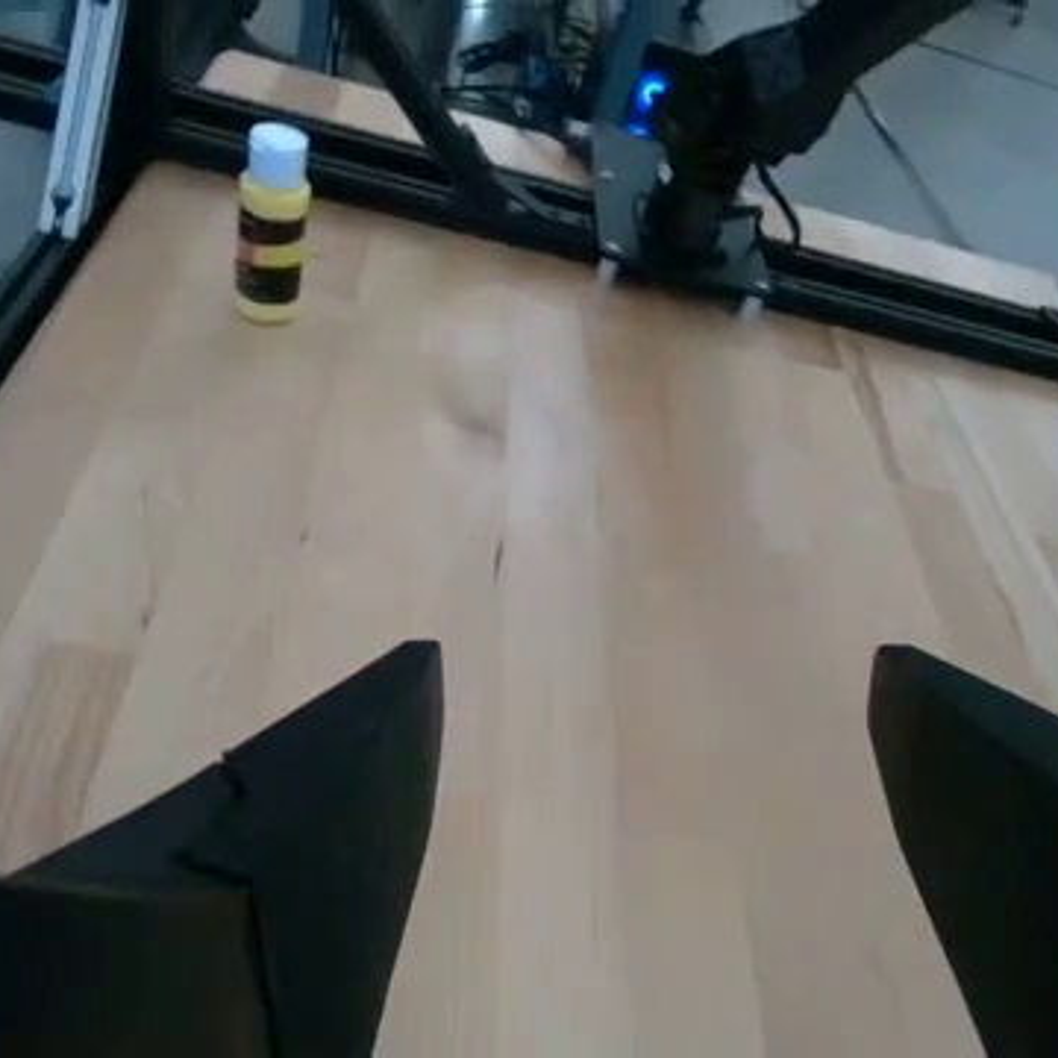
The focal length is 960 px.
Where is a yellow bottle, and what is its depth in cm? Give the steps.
Position in the image: (271, 218)
Opposite edges: (270, 322), (277, 125)
Span in the image = √((277 − 270)² + (322 − 125)²) = 197 px
True span ≈ 10.1 cm
Depth = focal length × true span / span in the image = 960 × 10.1 / 197 = 49.2 cm
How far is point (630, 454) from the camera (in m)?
0.529
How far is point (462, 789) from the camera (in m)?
0.359
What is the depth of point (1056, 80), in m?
4.976
